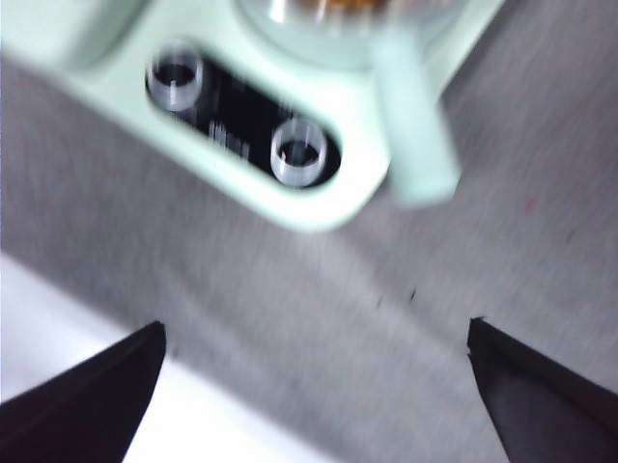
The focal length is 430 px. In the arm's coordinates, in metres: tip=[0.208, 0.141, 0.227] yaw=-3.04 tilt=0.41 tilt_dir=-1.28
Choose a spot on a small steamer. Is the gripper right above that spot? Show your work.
Small steamer: pixel (410, 120)
Spot straight below the gripper: (338, 278)
Error right in the picture ≈ 0.037 m
Error up in the picture ≈ 0.086 m
Picture right, in the arm's axes = (cos(yaw), sin(yaw)) = (cos(-3.04), sin(-3.04)) = (-0.995, -0.101)
Picture up, in the arm's axes = (-sin(yaw), cos(yaw)) = (0.101, -0.995)
Move = error right × picture right + error up × picture up = 0.037 × (-0.995, -0.101) + 0.086 × (0.101, -0.995) = (-0.028, -0.089) m
New position = tip + move = (0.208, 0.141) + (-0.028, -0.089) = (0.180, 0.052) m
Distance to move = √((-0.028)² + (-0.089)²) = 0.093 m
Lined up (within 0.02 m)? 0.093 ≥ 0.02, so no
